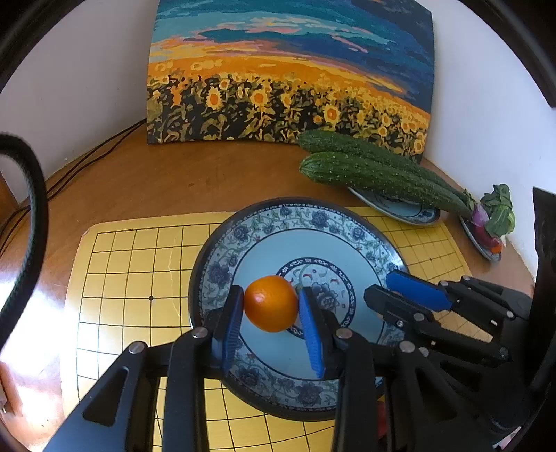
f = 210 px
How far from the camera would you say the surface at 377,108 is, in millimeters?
About 268 mm
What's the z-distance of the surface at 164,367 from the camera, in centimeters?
About 6.4 cm
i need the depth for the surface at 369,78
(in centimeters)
About 23.9 cm
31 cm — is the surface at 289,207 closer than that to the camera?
Yep
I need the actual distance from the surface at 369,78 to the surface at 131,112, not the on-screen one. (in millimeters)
About 403 mm
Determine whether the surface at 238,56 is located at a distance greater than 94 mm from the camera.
Yep
